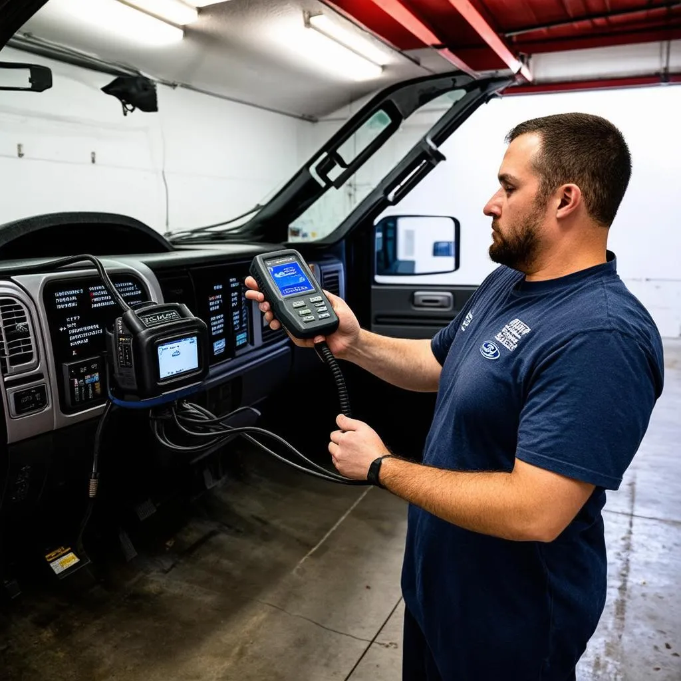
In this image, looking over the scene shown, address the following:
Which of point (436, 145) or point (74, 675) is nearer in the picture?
point (74, 675)

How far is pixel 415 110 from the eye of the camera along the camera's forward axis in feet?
11.5

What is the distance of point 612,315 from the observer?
40.9 inches

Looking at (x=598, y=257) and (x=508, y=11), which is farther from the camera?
(x=508, y=11)

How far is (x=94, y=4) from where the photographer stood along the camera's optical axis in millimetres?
2354

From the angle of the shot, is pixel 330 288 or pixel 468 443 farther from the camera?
pixel 330 288

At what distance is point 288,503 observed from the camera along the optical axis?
325 centimetres

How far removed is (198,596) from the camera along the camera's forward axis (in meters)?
2.47

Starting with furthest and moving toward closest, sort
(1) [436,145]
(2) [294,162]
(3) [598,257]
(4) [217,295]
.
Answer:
(2) [294,162], (1) [436,145], (4) [217,295], (3) [598,257]

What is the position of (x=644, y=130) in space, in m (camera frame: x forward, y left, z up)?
(5.93, -2.87, 1.98)

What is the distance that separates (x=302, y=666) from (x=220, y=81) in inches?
121

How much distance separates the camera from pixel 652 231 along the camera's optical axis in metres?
6.12

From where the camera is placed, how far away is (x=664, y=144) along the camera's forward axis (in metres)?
5.93

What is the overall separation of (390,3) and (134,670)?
259 centimetres

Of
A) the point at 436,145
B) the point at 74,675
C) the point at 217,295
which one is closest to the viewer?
the point at 74,675

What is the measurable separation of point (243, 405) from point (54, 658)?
1.36m

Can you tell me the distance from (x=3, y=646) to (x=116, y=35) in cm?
243

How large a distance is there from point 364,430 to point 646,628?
1.75m

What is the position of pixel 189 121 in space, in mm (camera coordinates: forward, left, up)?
(3754, 901, 1305)

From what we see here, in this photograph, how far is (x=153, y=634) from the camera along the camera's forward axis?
87.8 inches

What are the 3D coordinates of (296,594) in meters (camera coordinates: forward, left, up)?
(2.47, 0.17, -1.00)

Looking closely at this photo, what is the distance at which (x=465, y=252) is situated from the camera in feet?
22.2

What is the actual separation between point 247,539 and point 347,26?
96.1 inches
